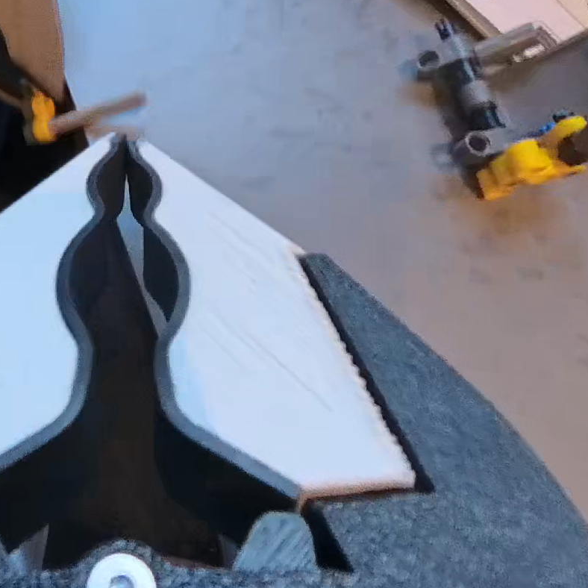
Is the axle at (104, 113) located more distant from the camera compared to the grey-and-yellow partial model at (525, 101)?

No

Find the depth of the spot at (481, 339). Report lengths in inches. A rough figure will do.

7 inches

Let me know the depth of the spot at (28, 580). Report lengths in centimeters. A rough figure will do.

5 centimeters

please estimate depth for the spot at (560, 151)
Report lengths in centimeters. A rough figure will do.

19 centimeters

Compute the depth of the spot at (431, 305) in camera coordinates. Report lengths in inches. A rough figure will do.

7 inches

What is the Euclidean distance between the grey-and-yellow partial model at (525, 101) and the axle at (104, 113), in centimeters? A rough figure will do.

13 centimeters

